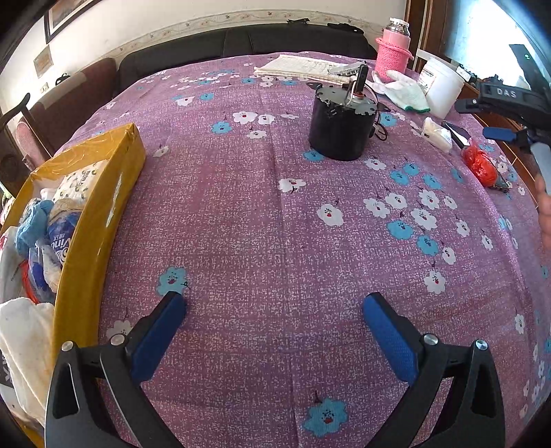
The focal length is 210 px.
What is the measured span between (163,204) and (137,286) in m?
0.068

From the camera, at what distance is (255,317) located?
108mm

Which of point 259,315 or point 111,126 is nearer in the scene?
point 259,315

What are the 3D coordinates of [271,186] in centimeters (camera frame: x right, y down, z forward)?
(-0.3, -3.5, 16.0)

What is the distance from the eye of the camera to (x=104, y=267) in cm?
11.4

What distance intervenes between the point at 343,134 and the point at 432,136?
0.166m

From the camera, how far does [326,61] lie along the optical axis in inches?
15.79

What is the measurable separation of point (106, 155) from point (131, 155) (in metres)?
0.062

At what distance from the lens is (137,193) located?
160 mm

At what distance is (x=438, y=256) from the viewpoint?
0.411 ft

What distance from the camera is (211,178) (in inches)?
6.55

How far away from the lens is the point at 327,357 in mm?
95

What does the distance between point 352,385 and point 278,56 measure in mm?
653

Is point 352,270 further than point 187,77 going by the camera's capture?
No

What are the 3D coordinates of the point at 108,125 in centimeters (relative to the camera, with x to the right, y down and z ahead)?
(-30.2, -19.3, 26.0)

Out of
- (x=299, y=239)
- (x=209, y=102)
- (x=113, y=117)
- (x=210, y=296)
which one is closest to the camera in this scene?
(x=210, y=296)

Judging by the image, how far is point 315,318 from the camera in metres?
0.107
